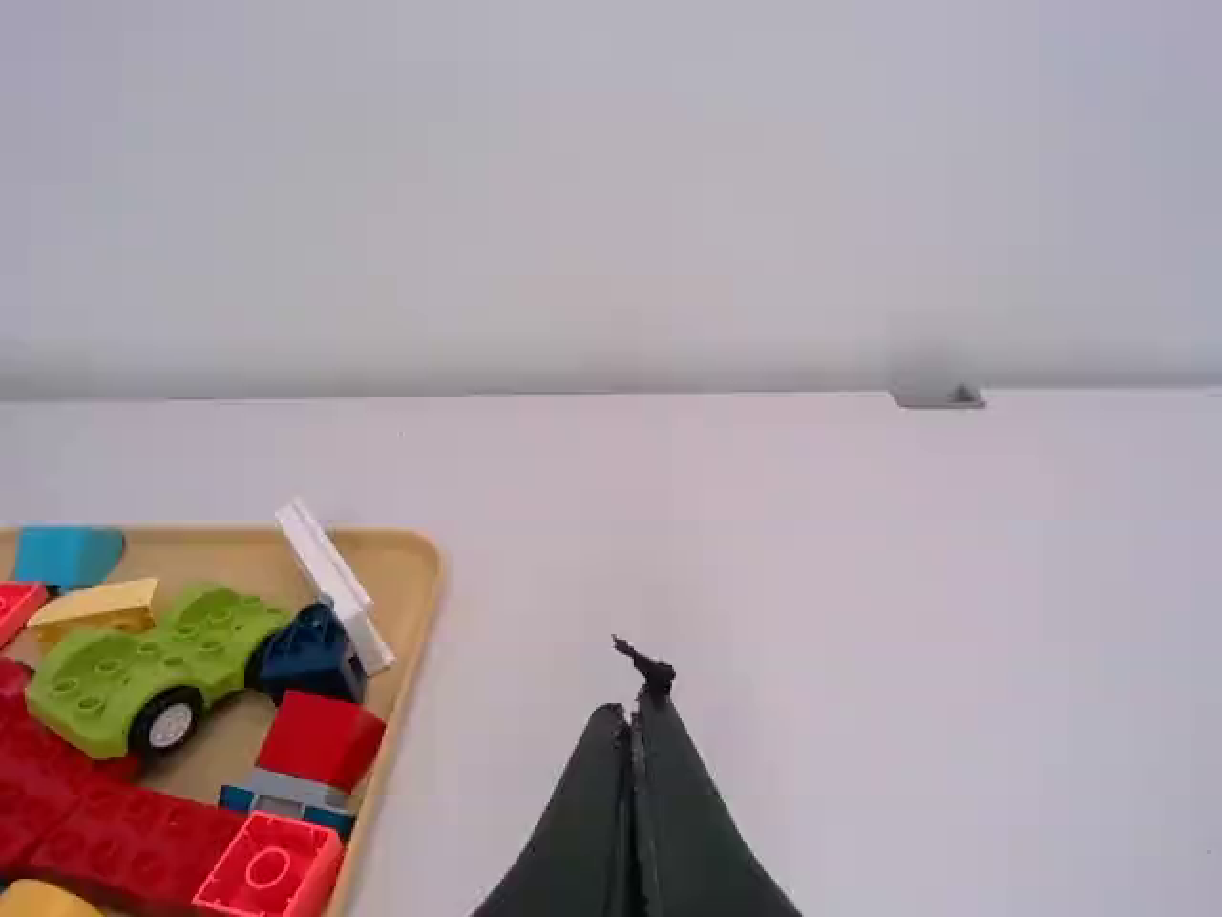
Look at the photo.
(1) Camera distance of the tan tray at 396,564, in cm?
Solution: Measured from the camera, the tan tray at 396,564 is 39.8 centimeters away.
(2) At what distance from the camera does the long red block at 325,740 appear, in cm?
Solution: Along the camera's viewing axis, the long red block at 325,740 is 27.6 centimeters out.
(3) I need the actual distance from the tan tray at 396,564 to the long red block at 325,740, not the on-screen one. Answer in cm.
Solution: The real-world distance between the tan tray at 396,564 and the long red block at 325,740 is approximately 13.2 centimeters.
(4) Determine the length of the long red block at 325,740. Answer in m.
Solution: Physically, the long red block at 325,740 is about 0.040 meters in length.
